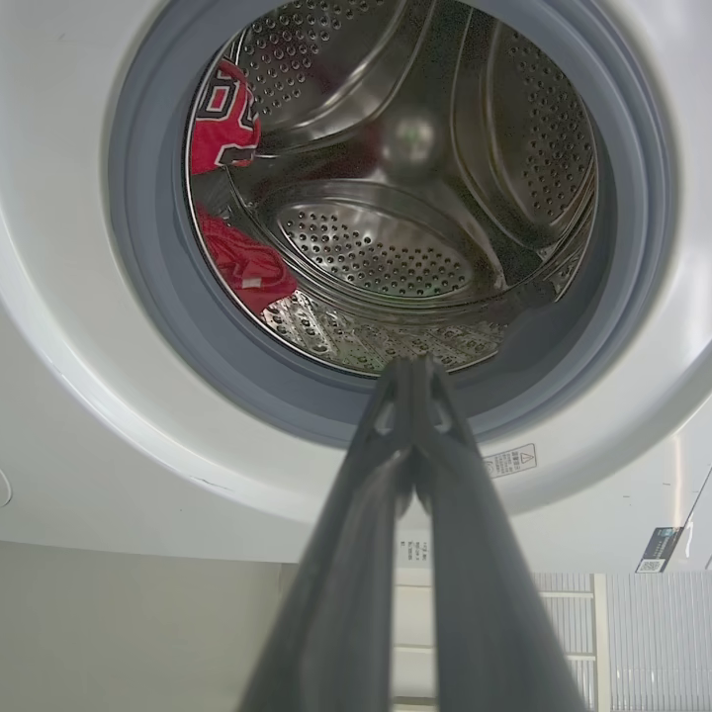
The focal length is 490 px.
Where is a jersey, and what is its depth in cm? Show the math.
Position in the image: (220, 119)
Edge pixels: (222, 165), (230, 63)
Apparent size = √((230 - 222)² + (165 - 63)²) = 102 px
Actual size ≈ 8.1 cm
Depth = focal length × actual size / apparent size = 490 × 8.1 / 102 = 38.9 cm
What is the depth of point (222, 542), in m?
0.442
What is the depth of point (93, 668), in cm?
70.9
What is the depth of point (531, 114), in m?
0.591
